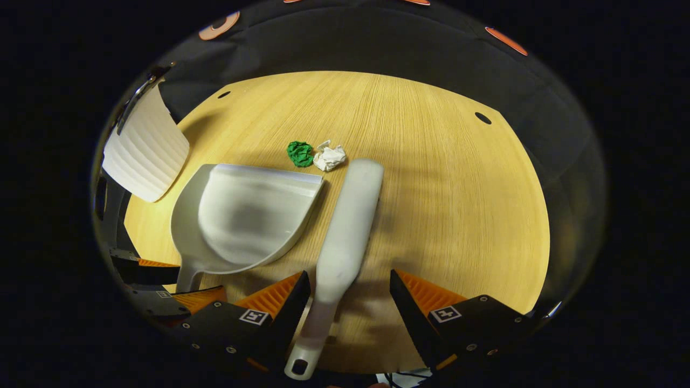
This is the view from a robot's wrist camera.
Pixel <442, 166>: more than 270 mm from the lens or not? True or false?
False.

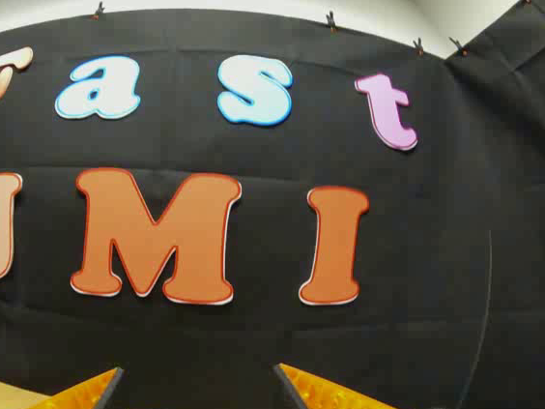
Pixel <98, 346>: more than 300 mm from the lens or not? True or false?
True.

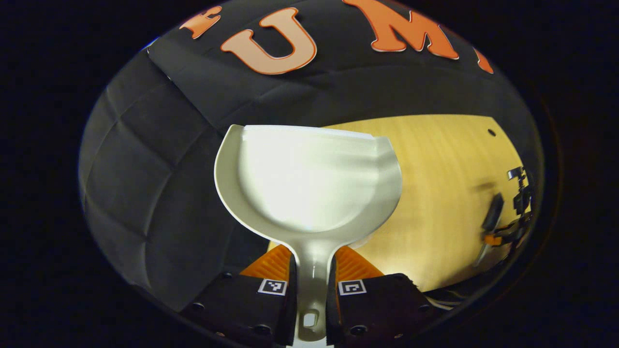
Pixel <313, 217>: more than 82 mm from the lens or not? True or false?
True.

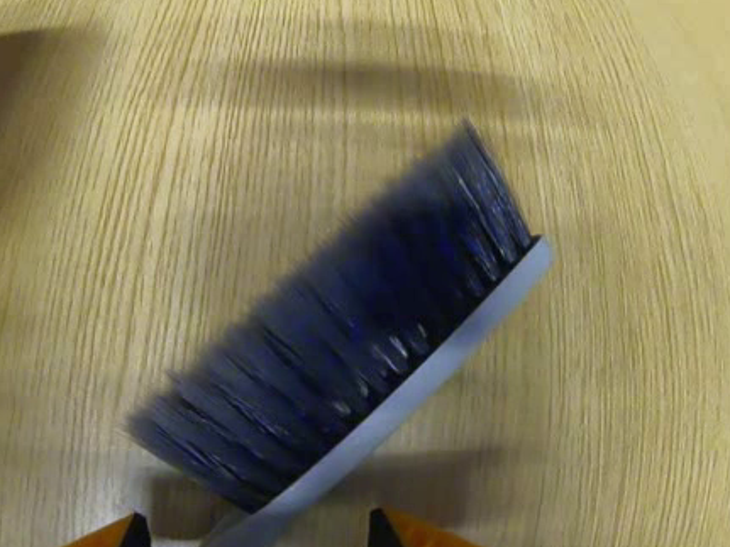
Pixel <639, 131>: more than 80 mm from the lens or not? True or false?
True.

